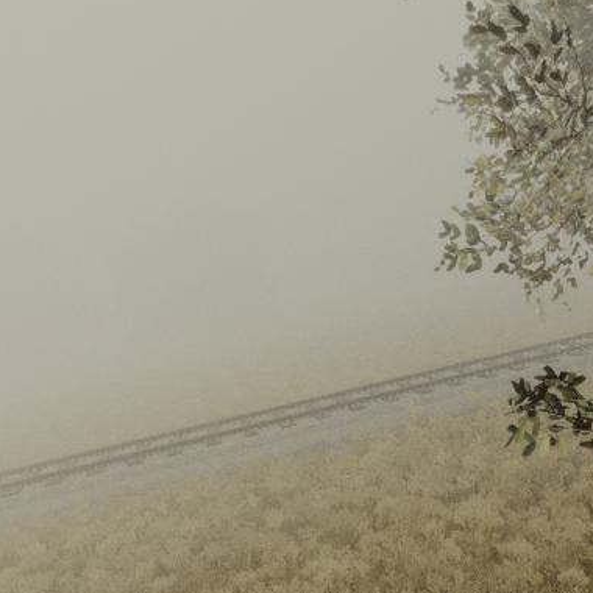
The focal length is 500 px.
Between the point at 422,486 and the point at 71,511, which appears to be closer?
the point at 422,486

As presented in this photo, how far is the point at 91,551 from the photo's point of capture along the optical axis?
33.3 feet

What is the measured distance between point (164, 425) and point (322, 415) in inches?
270

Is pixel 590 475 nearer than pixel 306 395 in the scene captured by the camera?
Yes

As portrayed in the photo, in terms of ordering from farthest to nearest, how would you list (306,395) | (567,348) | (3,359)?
(3,359) > (306,395) > (567,348)

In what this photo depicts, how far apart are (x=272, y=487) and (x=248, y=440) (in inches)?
136

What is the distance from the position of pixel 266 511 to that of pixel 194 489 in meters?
2.81

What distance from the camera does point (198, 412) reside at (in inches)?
832

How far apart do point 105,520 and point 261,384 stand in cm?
1300

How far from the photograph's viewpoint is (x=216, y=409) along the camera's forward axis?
707 inches

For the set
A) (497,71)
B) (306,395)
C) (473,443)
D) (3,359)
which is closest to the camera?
(497,71)

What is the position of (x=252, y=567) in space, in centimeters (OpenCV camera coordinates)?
(-76, 451, 863)

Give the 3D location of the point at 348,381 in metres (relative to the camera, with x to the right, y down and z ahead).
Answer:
(2.05, 3.35, 20.18)

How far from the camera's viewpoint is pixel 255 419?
1635 centimetres

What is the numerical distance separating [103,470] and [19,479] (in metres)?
2.26

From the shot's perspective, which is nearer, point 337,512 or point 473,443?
point 337,512

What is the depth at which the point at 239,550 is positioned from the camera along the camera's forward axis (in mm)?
8794

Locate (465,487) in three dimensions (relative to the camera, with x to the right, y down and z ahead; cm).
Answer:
(315, 355, 965)
